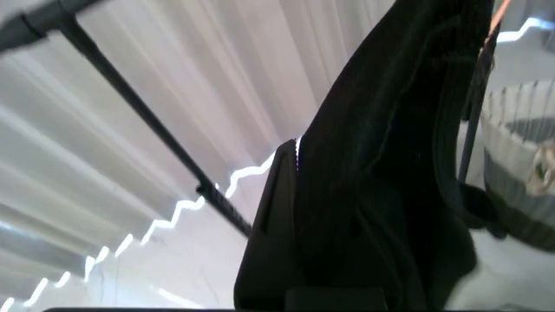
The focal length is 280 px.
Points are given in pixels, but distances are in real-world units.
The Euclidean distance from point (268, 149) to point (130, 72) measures 75 centimeters.
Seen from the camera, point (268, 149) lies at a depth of 152 centimeters.
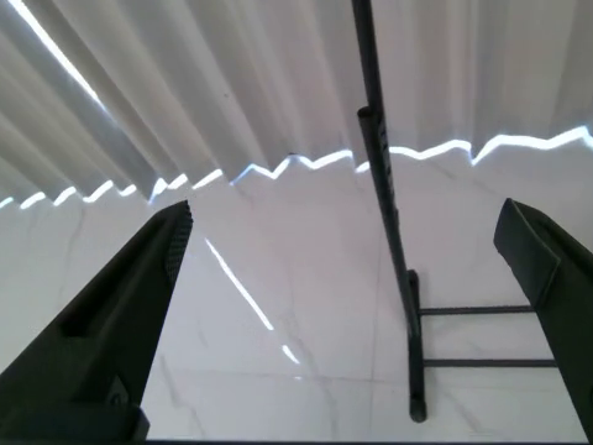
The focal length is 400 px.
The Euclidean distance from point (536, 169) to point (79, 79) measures 151 centimeters.
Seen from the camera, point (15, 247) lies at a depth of 172 centimeters.
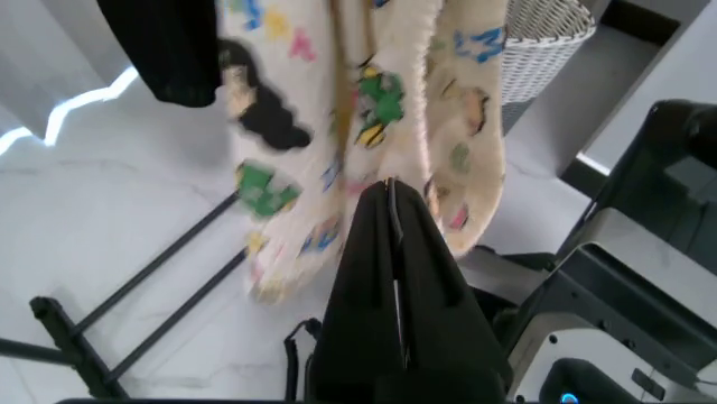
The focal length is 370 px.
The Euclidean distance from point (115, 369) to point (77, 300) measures 20 centimeters.
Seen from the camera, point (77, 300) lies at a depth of 82 centimeters.
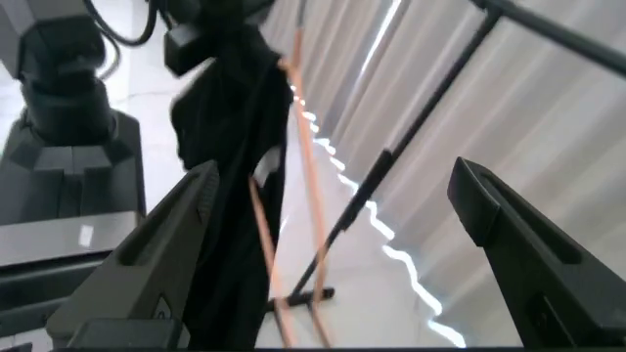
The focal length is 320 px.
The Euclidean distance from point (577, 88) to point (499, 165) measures 34 centimeters.
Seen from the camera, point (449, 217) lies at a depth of 138 centimeters.
